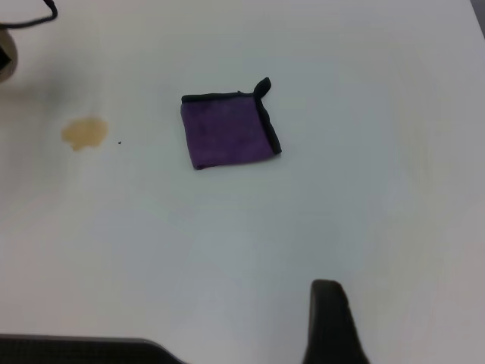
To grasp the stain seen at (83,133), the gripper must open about 5.8 centimetres.
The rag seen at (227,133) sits 58.9 centimetres from the camera.
